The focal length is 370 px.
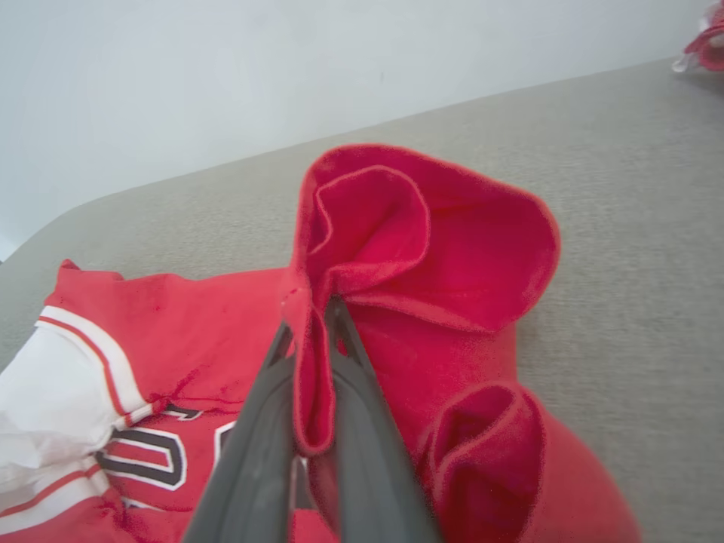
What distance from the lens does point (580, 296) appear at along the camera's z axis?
166 mm

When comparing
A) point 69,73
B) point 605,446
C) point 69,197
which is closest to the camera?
point 605,446

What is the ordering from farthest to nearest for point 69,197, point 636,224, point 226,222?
point 69,197
point 226,222
point 636,224

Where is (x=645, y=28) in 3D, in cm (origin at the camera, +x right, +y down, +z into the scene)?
(31.0, -26.7, 43.5)

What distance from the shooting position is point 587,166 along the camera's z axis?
22.9 centimetres

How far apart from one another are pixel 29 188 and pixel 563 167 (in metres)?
1.02

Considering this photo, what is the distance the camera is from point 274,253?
0.26 metres

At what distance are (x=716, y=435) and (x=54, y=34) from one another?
0.84 meters

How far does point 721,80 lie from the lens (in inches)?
10.21

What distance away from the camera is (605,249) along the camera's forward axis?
180mm

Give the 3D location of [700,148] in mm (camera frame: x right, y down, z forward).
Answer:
(183, -67, 213)

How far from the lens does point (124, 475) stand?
0.17m

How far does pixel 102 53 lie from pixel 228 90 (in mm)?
211

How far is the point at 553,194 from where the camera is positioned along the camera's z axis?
218 mm

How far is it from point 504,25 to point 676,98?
269 millimetres

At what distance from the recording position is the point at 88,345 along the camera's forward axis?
223 millimetres

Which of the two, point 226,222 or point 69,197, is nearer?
point 226,222

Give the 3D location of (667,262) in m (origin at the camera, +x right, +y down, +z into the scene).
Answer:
(0.131, -0.004, 0.167)

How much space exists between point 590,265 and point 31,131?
930 mm

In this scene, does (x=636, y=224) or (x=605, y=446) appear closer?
(x=605, y=446)

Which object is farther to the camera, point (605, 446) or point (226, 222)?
point (226, 222)

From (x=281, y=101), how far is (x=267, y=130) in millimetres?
54

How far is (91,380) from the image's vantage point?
0.669 ft
